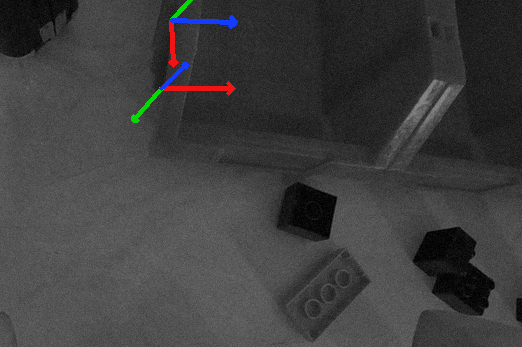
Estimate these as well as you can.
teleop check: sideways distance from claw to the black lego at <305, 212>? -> My estimate is 0.065 m to the right.
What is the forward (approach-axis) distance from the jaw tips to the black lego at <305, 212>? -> About 0.169 m.
